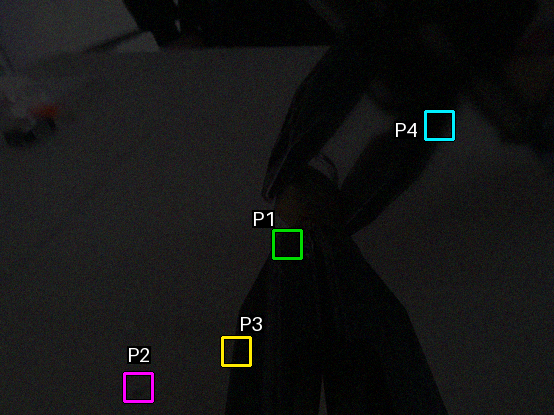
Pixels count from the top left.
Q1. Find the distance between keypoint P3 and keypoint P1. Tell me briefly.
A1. Around 2.9 cm, point to point.

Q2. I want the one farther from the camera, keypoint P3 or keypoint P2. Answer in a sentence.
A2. Keypoint P2 is more distant.

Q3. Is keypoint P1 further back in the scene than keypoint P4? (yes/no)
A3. No

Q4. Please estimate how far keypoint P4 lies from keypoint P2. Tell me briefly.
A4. ~17.0 cm

